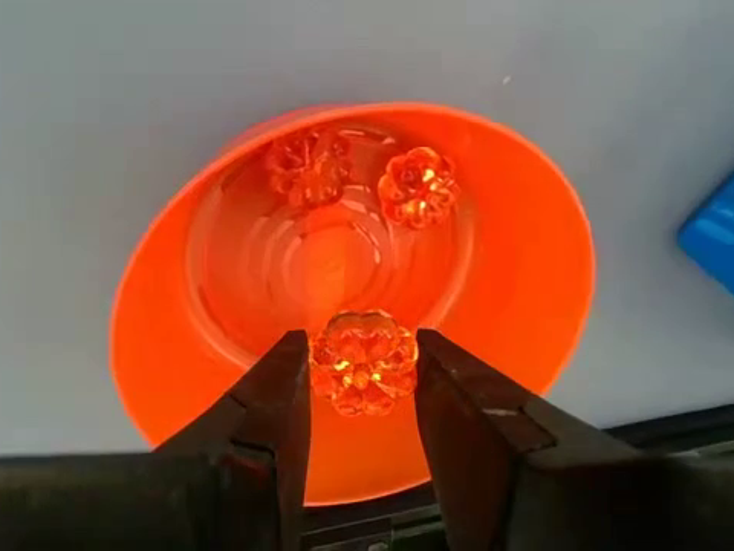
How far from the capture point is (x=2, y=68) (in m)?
0.105

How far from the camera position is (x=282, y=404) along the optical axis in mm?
69

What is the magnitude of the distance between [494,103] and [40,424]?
7.02 inches

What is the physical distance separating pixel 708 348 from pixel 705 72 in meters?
0.126

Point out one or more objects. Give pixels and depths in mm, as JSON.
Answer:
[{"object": "orange bowl", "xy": [526, 291], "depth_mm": 146}]

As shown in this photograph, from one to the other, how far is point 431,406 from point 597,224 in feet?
0.370

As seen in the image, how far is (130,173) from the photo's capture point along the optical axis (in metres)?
0.125

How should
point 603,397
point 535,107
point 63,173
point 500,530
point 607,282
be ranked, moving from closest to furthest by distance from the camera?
point 500,530
point 63,173
point 535,107
point 607,282
point 603,397

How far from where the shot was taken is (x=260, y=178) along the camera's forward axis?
0.434 ft

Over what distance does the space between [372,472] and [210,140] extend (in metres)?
0.109

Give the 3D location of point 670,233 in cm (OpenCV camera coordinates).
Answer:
(10.6, -1.5, 18.7)

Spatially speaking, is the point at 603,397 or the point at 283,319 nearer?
the point at 283,319

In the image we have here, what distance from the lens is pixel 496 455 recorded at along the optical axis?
0.230 ft

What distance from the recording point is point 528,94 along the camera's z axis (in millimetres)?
145

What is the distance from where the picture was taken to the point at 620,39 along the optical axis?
0.144m

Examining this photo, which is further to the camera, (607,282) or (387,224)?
(607,282)

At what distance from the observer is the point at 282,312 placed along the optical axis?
0.158 meters

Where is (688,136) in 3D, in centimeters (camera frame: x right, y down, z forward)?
(10.0, -4.4, 16.7)
